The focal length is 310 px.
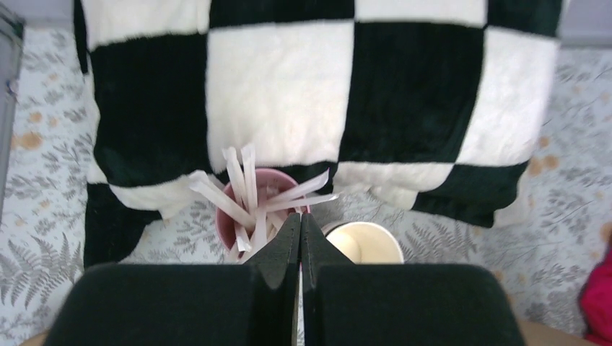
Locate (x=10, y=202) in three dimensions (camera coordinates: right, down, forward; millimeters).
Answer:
(-440, 39, 455)

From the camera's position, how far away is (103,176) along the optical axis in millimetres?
379

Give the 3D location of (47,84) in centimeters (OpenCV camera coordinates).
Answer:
(-41.3, -14.6, 48.8)

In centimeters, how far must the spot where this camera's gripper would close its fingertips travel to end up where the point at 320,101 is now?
20.4

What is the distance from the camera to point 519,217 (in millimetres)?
520

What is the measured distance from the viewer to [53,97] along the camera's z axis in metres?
0.485

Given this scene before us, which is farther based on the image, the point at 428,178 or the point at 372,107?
the point at 428,178

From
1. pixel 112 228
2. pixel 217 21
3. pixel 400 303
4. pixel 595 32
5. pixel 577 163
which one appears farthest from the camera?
pixel 595 32

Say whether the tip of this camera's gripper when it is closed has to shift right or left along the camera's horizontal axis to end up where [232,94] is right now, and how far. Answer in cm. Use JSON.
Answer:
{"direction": "left", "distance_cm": 7.5}

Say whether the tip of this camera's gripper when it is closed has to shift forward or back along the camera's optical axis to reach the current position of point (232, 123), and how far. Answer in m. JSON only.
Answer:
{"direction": "forward", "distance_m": 0.178}

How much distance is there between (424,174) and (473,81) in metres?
0.121

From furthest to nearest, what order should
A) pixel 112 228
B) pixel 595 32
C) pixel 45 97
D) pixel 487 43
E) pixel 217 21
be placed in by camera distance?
pixel 595 32 → pixel 45 97 → pixel 112 228 → pixel 487 43 → pixel 217 21

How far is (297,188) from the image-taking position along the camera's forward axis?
349mm

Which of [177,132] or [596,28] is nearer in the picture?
[177,132]

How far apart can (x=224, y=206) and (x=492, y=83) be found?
1.086 feet

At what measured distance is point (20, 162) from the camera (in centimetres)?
46.5

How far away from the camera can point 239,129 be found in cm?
33.0

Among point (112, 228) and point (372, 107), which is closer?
point (372, 107)

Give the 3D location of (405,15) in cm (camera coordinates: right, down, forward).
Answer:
(10.4, -17.0, 32.5)

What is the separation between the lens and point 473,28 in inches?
13.24

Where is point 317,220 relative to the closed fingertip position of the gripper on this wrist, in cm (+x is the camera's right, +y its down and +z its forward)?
(1.8, 5.1, 34.6)

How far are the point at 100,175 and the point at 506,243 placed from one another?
62.1 cm

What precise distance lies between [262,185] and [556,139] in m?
0.557

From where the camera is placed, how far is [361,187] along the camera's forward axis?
482 millimetres

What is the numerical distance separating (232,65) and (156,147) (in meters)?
0.121

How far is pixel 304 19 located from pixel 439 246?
1.324 feet

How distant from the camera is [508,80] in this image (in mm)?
357
